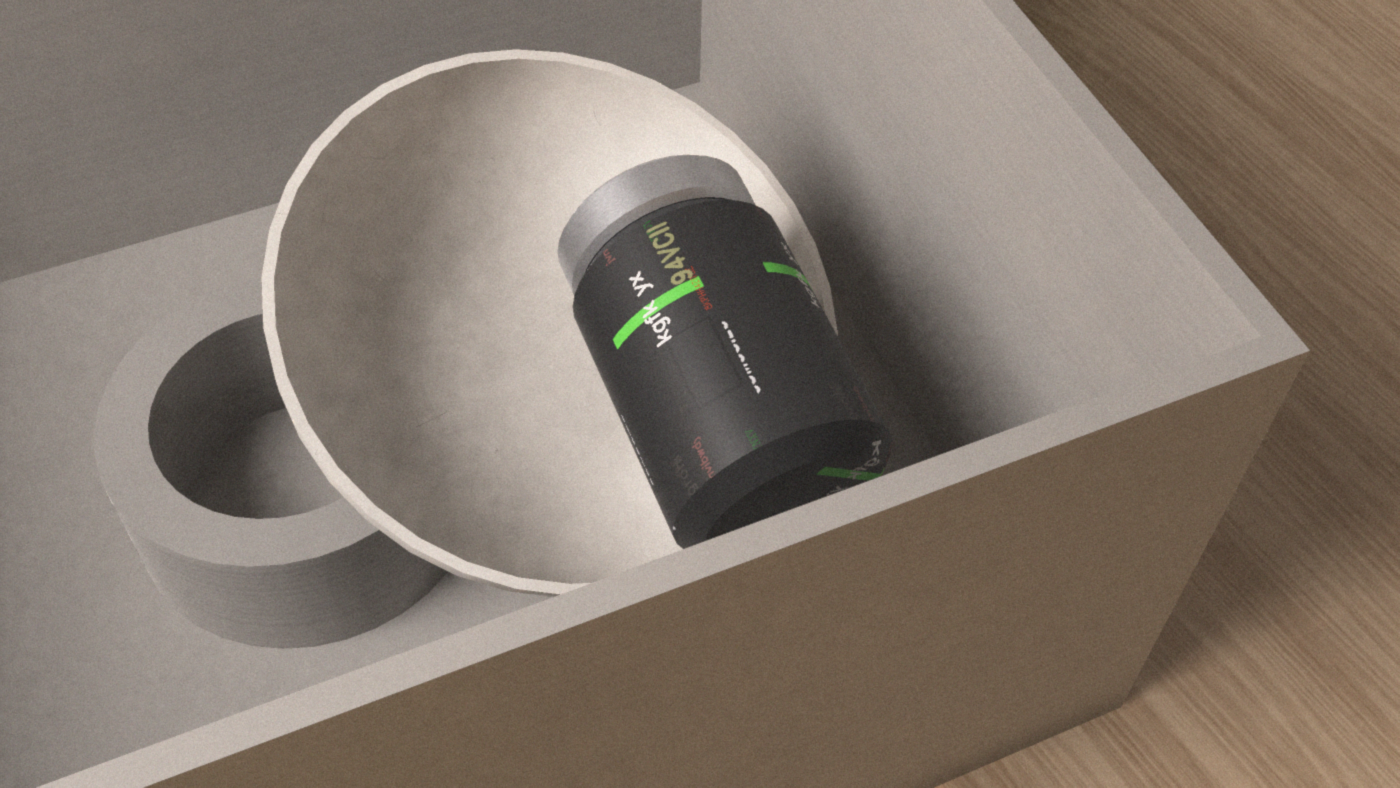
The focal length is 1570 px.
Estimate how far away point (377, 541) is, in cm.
44.0
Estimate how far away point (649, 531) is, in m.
0.444
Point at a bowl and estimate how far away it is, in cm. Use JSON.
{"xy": [478, 311], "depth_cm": 46.6}
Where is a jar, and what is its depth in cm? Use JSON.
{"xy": [715, 349], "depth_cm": 37.8}
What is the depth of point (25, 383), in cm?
52.4
